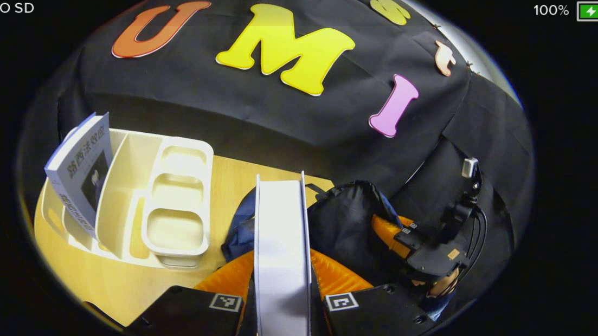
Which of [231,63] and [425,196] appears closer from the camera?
[231,63]

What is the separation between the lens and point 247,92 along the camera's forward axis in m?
0.426

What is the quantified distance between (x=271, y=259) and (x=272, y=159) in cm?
49.1

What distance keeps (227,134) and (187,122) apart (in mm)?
139

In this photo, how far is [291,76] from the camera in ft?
1.398

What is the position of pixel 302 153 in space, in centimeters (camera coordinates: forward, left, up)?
(57.9, -1.1, 5.5)

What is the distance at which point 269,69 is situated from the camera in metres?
0.402

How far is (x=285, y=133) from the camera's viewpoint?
20.35 inches

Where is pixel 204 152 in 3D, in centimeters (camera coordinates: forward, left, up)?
(28.0, 17.0, 3.5)

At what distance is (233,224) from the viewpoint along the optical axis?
15.11 inches

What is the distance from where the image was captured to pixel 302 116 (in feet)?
1.624

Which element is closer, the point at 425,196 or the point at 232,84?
the point at 232,84

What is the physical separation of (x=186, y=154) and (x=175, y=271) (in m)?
0.263

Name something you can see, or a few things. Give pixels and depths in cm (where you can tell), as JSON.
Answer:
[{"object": "table", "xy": [102, 275]}, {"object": "shelf", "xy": [178, 199]}, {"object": "bag", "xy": [351, 226]}, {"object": "book", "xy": [282, 253], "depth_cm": 9.8}]

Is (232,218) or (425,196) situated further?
(425,196)

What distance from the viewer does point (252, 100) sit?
0.442 metres

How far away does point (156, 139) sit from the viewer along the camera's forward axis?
262mm

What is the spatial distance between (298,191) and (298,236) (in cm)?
4.1
